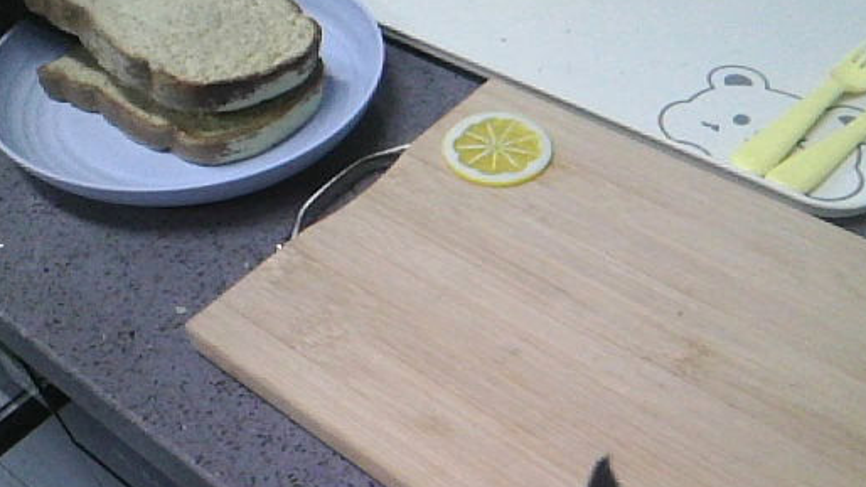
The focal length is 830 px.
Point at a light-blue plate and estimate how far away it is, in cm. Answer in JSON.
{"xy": [66, 145], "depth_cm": 46.6}
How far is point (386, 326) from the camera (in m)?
0.367
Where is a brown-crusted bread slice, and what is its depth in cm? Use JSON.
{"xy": [189, 29], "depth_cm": 44.1}
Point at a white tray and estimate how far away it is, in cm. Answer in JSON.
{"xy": [681, 46], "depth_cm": 52.9}
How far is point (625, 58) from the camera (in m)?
0.521
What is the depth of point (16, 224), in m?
0.433
